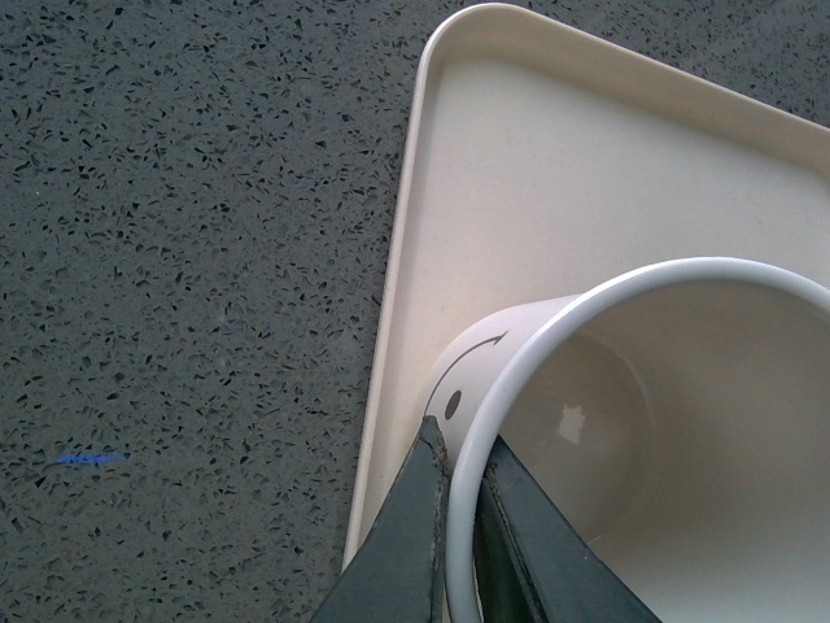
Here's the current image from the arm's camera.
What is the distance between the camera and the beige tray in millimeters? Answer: 188 millimetres
